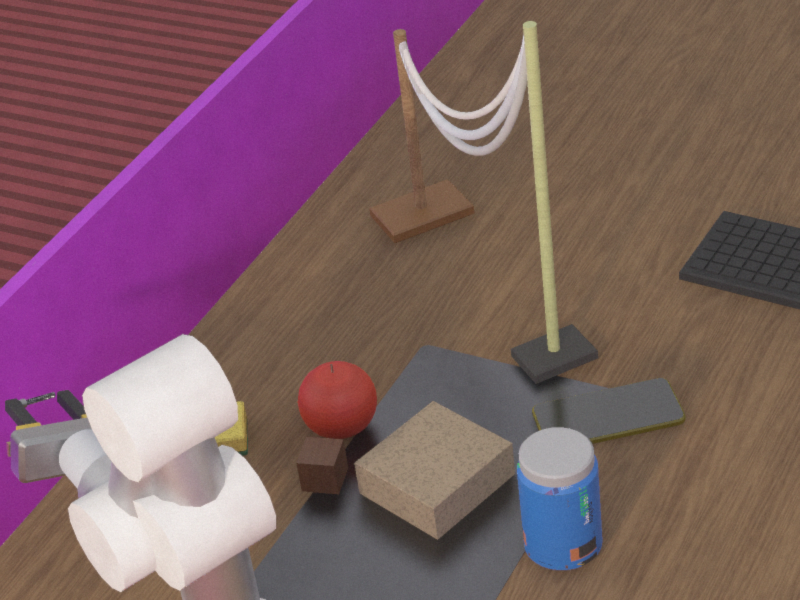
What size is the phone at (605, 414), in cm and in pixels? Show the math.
Actual size: about 15.0 cm
Edges: (538, 429), (677, 399)
Apparent size = sqrt((677 - 538)^2 + (429 - 399)^2) = 142 px
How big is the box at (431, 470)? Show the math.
Actual size: about 12.8 cm
Edges: (387, 508), (482, 427)
Apparent size = sqrt((482 - 387)^2 + (508 - 427)^2) = 125 px
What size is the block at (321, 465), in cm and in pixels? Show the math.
Actual size: about 5.6 cm
Edges: (319, 492), (324, 438)
Apparent size = sqrt((324 - 319)^2 + (492 - 438)^2) = 54 px
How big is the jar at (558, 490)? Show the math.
Actual size: about 13.7 cm
Edges: (554, 428), (565, 569)
Apparent size = sqrt((565 - 554)^2 + (569 - 428)^2) = 141 px
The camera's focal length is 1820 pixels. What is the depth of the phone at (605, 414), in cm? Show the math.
Distance from the camera = focal length * actual size / apparent size = 1820 * 15.0 / 142 = 192.3 cm
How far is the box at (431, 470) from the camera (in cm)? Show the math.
Distance from the camera = focal length * actual size / apparent size = 1820 * 12.8 / 125 = 186.4 cm
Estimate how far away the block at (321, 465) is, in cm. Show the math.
Distance from the camera = focal length * actual size / apparent size = 1820 * 5.6 / 54 = 188.7 cm
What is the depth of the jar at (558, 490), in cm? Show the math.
Distance from the camera = focal length * actual size / apparent size = 1820 * 13.7 / 141 = 176.8 cm
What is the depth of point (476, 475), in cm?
180.5
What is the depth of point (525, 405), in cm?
194.0
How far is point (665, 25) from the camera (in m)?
2.540
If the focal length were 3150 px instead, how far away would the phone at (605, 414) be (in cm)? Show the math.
Distance from the camera = focal length * actual size / apparent size = 3150 * 15.0 / 142 = 332.7 cm
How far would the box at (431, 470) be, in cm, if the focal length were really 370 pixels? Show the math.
Distance from the camera = focal length * actual size / apparent size = 370 * 12.8 / 125 = 37.9 cm
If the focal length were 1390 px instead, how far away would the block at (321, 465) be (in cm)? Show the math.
Distance from the camera = focal length * actual size / apparent size = 1390 * 5.6 / 54 = 144.1 cm
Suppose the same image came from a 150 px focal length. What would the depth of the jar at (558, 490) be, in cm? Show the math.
Distance from the camera = focal length * actual size / apparent size = 150 * 13.7 / 141 = 14.6 cm
